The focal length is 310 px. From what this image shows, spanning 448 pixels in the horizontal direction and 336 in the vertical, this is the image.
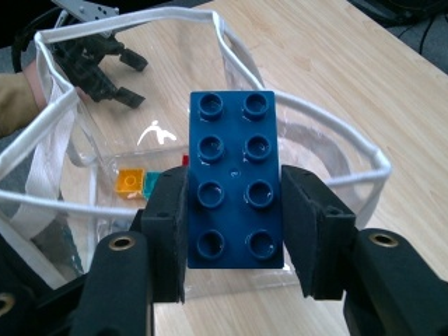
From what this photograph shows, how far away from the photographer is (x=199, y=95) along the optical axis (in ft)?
0.442

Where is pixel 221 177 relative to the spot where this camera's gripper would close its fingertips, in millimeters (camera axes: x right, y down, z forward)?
(-4, -3, 6)

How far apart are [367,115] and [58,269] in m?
0.434

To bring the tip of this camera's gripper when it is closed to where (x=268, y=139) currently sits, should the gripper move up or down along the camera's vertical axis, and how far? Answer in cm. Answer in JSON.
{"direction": "up", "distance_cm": 1.8}

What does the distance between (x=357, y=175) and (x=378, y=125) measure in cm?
32.4

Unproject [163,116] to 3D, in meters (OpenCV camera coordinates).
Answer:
(-0.090, -0.076, 0.448)

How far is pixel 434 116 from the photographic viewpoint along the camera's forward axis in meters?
0.453

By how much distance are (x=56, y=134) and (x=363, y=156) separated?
253 mm

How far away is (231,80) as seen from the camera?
10.21 inches

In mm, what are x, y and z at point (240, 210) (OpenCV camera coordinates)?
(6, 16, 112)

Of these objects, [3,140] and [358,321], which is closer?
[358,321]

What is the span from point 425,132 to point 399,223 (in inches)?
6.07

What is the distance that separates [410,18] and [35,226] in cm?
193.0

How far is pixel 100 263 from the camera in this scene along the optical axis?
6.1 centimetres

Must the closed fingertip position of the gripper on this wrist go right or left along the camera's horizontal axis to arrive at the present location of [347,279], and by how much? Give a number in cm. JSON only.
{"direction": "right", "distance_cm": 2.6}

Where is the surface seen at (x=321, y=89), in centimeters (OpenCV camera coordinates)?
(15.1, -12.3, 47.9)

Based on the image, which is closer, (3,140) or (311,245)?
(311,245)

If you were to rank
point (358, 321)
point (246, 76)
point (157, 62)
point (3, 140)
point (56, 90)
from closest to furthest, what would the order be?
point (358, 321) < point (246, 76) < point (56, 90) < point (157, 62) < point (3, 140)

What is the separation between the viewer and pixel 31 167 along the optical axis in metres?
0.253

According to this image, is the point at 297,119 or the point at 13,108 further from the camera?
the point at 13,108

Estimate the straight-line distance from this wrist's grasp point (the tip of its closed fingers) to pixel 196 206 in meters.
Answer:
0.016

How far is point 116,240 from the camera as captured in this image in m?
0.069

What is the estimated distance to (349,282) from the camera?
74 millimetres

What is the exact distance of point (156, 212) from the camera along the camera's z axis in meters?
0.075

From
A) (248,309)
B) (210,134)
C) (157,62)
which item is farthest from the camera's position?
(157,62)

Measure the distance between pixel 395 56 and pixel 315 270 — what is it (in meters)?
0.557

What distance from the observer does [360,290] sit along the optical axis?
0.069m
